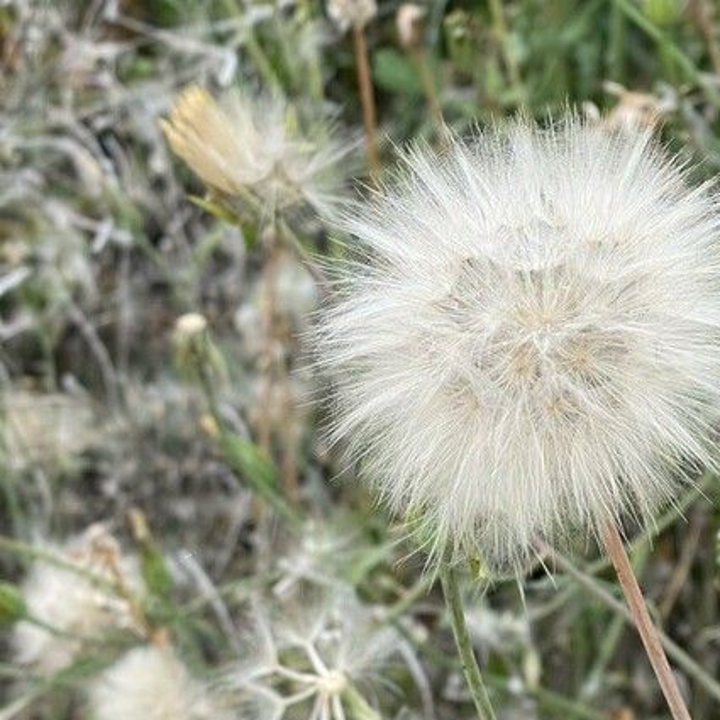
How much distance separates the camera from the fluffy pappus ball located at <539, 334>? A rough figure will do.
28 cm

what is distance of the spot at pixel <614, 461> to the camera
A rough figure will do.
28 cm

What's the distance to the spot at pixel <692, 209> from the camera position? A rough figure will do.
29 cm

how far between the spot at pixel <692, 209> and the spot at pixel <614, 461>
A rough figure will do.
3 cm

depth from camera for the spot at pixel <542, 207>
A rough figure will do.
29 cm

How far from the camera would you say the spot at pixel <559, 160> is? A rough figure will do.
30 cm

